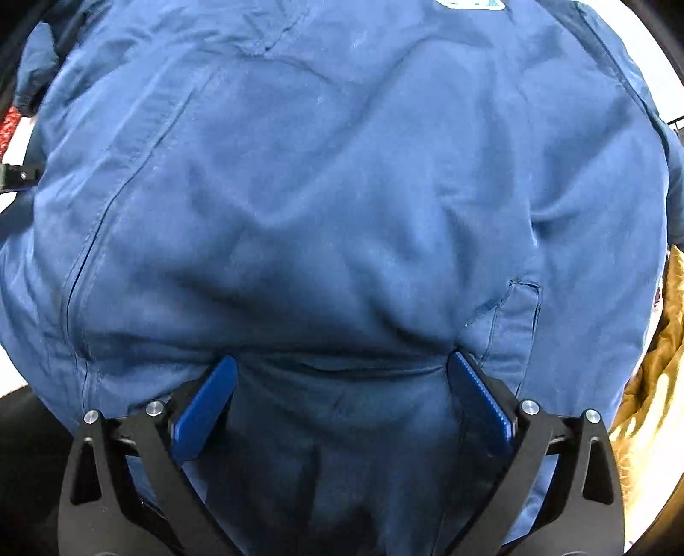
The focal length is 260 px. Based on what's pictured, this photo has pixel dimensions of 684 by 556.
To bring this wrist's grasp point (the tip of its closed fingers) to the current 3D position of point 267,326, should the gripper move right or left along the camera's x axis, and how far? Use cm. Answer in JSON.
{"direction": "left", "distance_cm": 2.8}

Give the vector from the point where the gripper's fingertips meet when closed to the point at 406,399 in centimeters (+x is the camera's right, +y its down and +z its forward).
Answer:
(2.7, 1.4, -2.9)

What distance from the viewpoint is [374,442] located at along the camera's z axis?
0.097 meters

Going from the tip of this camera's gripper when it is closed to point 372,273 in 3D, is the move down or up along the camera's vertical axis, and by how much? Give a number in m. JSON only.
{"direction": "up", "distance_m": 0.038}

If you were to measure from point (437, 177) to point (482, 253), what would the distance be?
36 millimetres

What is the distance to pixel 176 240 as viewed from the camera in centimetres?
9.1

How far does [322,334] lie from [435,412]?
0.061 meters

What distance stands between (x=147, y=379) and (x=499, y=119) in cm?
21.4

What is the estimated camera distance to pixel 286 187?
9.5 centimetres

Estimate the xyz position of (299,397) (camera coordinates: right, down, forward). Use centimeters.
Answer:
(-1.7, 4.9, 9.9)

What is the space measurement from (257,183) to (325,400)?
91 mm

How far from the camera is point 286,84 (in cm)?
9.9

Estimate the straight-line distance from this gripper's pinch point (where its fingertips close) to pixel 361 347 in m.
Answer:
0.033

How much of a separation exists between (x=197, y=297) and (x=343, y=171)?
0.244 ft

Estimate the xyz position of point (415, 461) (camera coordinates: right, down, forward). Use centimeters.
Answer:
(3.4, 8.1, 9.3)

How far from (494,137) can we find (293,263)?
4.47 inches

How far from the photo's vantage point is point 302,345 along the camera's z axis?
9.8cm

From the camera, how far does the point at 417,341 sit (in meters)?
0.098

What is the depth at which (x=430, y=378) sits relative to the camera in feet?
0.333

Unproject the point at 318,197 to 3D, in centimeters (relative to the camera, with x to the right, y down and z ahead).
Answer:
(-0.8, -2.9, 9.3)

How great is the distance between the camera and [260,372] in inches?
3.95

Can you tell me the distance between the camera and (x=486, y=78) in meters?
0.100
